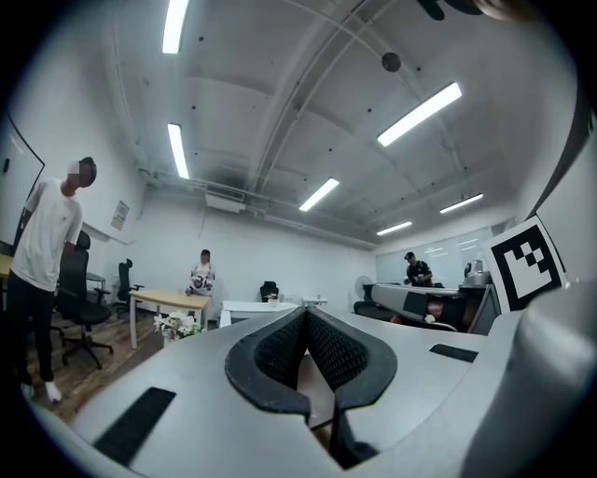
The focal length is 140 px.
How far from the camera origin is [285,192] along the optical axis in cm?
399.6

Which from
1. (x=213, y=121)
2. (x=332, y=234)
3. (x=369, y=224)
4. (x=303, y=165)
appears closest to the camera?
(x=213, y=121)

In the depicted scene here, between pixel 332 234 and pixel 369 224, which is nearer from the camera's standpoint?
pixel 332 234

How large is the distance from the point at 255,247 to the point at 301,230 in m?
1.642

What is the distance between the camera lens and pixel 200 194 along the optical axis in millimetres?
3364

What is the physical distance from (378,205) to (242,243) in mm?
4537

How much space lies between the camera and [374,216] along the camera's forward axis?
5.098 metres

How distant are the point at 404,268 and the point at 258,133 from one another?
5982 mm

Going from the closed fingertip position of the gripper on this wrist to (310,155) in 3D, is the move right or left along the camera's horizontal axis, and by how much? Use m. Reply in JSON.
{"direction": "right", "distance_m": 0.193}

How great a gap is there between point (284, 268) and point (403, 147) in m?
4.243

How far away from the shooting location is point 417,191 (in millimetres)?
3527

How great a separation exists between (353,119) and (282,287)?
13.737ft

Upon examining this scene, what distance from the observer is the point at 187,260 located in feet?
9.604

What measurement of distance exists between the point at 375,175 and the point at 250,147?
303.2 centimetres

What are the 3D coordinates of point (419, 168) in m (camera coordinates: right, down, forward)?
(3.004, -1.786, 2.730)

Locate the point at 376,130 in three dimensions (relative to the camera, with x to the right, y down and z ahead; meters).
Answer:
(1.394, -2.005, 2.035)

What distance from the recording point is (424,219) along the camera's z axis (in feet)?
14.154

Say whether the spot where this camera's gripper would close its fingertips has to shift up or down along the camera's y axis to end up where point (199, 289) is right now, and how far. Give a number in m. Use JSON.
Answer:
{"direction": "down", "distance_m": 0.968}

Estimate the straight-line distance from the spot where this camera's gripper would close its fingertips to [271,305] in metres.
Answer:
0.750

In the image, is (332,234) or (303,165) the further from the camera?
(332,234)

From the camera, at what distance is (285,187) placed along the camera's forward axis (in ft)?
12.349

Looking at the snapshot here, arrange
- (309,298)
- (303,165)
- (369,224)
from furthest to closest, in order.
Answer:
(369,224) → (309,298) → (303,165)

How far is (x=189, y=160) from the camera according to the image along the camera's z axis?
247.3 centimetres

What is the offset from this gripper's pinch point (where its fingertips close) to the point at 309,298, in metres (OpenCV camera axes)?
(0.234, 1.639, 3.715)

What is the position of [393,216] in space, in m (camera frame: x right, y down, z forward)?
(3.639, -0.895, 4.945)

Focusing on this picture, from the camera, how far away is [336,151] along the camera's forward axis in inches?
103.84

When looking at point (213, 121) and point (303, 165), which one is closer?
point (213, 121)
